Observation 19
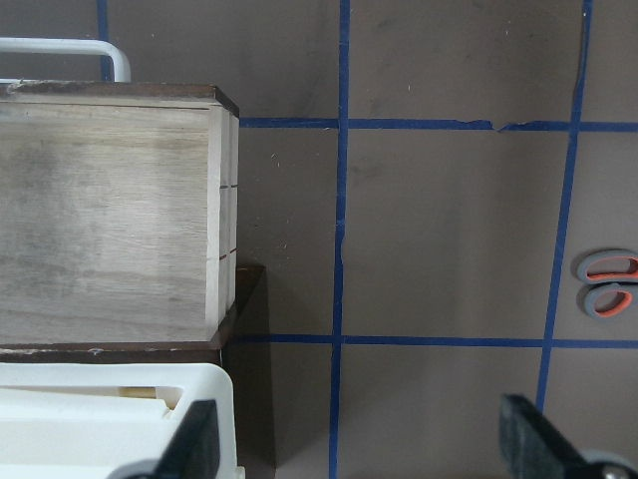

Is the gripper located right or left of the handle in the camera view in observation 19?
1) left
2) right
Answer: 1
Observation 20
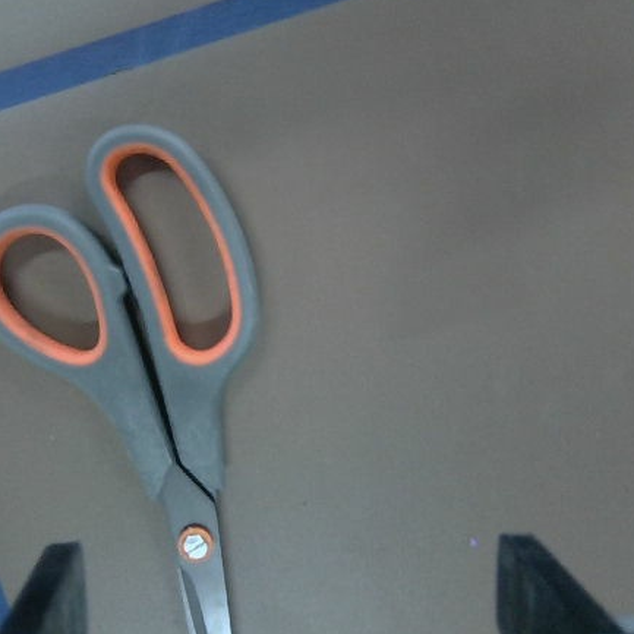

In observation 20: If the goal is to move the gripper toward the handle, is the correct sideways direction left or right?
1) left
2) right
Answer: 1
